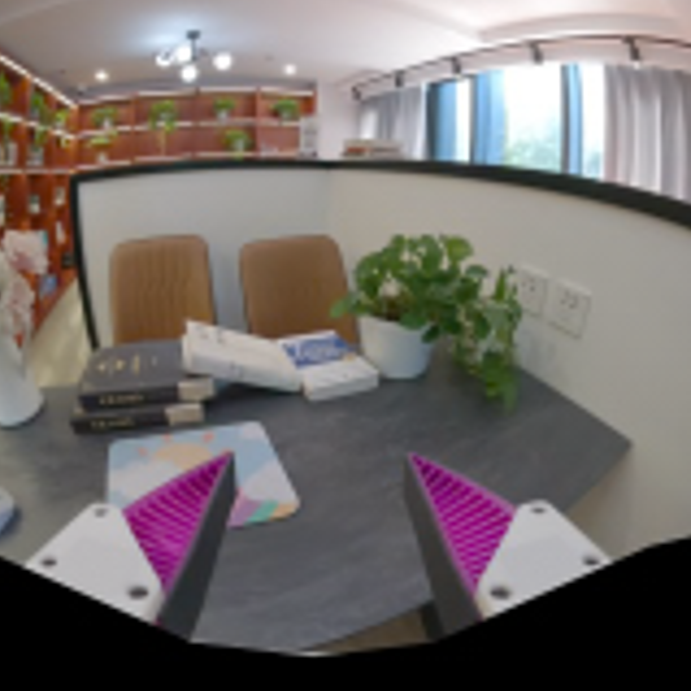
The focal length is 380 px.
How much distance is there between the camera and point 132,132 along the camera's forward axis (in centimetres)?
344.0

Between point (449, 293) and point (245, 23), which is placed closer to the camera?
point (449, 293)

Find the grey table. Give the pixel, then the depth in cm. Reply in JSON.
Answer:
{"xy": [349, 480], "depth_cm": 51.1}

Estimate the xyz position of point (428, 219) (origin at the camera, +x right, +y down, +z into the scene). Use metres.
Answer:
(0.244, -0.360, 1.043)

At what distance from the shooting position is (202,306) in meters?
1.422

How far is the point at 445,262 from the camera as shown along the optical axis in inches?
26.78

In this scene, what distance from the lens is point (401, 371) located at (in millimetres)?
751

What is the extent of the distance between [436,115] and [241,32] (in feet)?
6.909

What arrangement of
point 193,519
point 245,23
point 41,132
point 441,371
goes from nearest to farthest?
point 193,519, point 441,371, point 245,23, point 41,132

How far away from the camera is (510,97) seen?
241.3 cm

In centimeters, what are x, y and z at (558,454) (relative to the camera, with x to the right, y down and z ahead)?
(36.4, 19.1, 55.3)

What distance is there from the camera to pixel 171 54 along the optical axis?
190.7 centimetres

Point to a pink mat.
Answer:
(210,488)

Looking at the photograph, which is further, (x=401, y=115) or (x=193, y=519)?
(x=401, y=115)

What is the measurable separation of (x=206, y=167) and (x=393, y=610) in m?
1.558

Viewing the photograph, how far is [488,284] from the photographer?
869mm

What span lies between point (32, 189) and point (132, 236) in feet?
8.772

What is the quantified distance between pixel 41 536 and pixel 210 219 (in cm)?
139.0

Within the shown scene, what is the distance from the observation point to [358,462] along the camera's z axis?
1.787 feet

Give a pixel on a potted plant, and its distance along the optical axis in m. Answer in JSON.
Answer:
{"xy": [436, 306], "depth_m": 0.639}
